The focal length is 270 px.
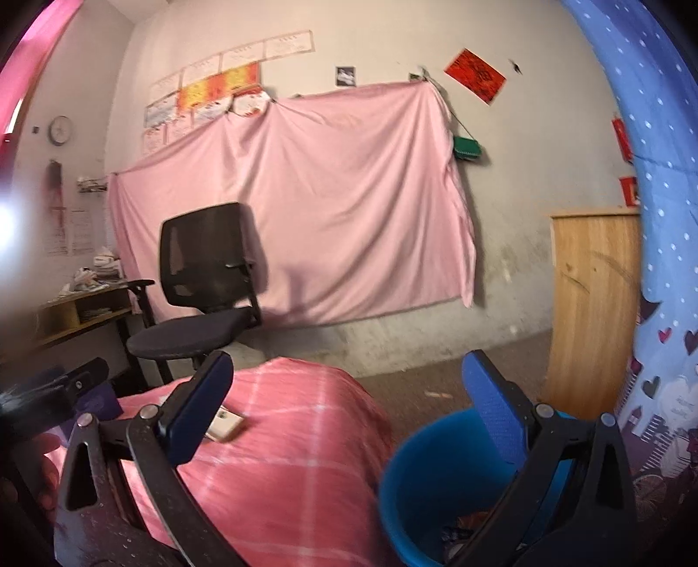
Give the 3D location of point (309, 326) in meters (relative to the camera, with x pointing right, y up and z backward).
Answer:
(-0.171, -0.239, -1.283)

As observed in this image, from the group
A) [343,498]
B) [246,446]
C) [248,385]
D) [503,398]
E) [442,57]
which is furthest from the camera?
[442,57]

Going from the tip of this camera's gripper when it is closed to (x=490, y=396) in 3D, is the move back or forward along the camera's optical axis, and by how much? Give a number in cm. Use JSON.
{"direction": "back", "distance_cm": 4.8}

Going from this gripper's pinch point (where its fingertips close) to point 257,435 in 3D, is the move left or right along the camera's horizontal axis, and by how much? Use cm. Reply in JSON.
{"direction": "left", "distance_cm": 10.3}

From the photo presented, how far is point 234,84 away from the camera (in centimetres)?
112.6

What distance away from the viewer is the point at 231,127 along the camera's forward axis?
1125mm

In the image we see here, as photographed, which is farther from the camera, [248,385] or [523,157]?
[523,157]

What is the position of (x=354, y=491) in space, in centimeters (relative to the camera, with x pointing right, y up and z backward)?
(0.9, -19.5, -18.8)

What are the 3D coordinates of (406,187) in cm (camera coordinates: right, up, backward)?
(28.3, 41.2, -115.3)

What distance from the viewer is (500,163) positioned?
1166 mm

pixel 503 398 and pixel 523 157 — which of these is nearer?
pixel 503 398

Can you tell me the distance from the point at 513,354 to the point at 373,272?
87.5 cm

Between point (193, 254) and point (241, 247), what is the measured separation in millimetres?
247

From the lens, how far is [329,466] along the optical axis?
0.208 meters

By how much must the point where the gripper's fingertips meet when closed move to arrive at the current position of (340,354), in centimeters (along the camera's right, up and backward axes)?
(-1.8, -35.0, -117.8)

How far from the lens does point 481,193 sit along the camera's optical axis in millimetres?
1191

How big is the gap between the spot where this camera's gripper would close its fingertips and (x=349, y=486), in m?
0.166

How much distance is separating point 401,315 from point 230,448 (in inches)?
43.83

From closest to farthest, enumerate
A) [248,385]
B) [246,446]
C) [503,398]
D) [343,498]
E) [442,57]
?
[503,398] → [343,498] → [246,446] → [248,385] → [442,57]

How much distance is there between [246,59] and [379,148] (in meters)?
1.008

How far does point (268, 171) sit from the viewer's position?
1167mm

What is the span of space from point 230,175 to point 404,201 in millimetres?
845

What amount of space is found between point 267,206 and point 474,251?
982 millimetres

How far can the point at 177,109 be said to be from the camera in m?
1.139

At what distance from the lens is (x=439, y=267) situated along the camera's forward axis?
1213 millimetres

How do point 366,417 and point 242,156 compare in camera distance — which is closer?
point 366,417

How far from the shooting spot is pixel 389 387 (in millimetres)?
1184
